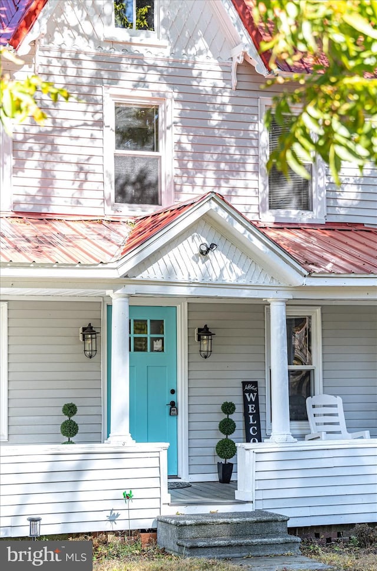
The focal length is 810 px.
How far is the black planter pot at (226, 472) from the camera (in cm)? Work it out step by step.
Opposite edges: (225, 462), (225, 483)
True size ≈ 28.4 cm
Size in pixels = 483 - 462 = 21 px
Distance = focal length · true size / size in pixels = 810 · 28.4 / 21 = 1095.4 cm
